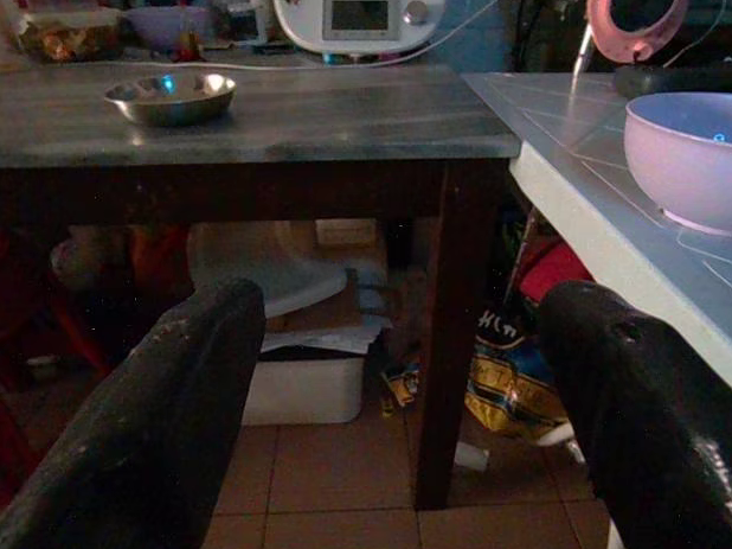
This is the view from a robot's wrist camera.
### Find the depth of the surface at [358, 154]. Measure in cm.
approximately 46.1 centimetres

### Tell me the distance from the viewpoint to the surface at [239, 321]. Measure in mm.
approximately 87 millimetres

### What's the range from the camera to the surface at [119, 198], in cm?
approximately 49.2 centimetres

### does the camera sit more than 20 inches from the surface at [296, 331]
yes

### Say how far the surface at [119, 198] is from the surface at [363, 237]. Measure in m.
approximately 0.616 metres

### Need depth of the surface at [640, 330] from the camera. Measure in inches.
approximately 2.8 inches

